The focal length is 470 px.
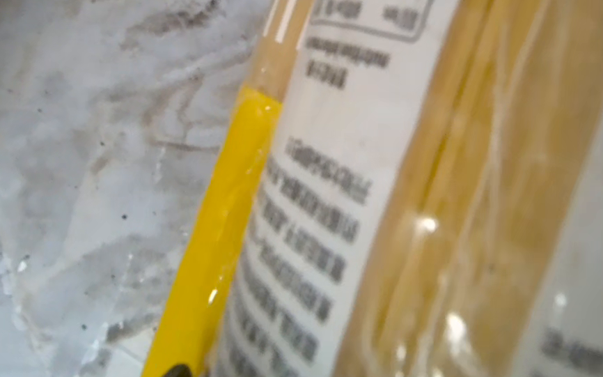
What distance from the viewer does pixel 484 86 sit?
47 mm

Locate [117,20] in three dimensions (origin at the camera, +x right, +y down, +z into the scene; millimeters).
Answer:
(-49, -43, 134)

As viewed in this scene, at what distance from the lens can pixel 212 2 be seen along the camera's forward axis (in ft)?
0.408

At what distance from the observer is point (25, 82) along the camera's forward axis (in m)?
0.146

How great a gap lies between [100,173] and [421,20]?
0.371 feet

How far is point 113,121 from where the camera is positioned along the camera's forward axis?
13.8cm

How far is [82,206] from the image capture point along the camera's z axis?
0.145 meters

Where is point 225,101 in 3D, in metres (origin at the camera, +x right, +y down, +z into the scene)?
(-0.019, -0.022, 0.126)

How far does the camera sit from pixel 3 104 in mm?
150

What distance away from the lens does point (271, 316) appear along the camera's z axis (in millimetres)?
64

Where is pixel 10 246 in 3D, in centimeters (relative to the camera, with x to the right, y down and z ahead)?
(-8.0, 1.4, 15.4)

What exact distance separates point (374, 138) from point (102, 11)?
110 millimetres

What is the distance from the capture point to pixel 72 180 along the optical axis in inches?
5.70

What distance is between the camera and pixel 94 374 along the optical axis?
0.149 meters

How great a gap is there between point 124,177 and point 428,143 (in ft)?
0.352
